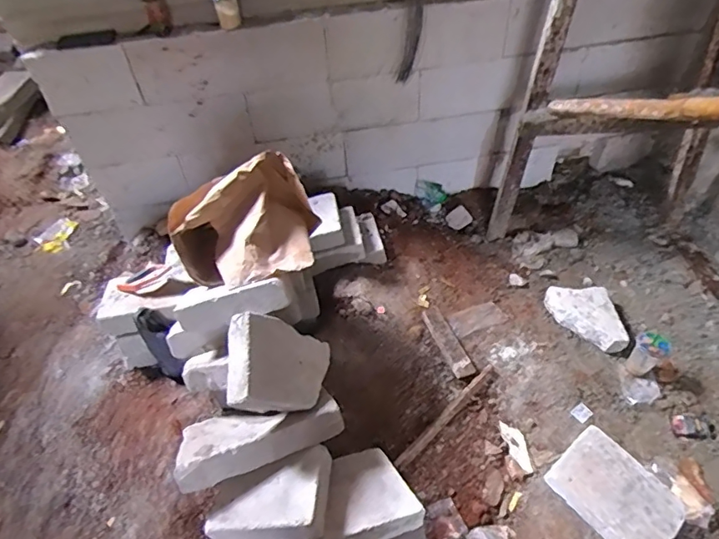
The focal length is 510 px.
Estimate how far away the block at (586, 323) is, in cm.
167.4
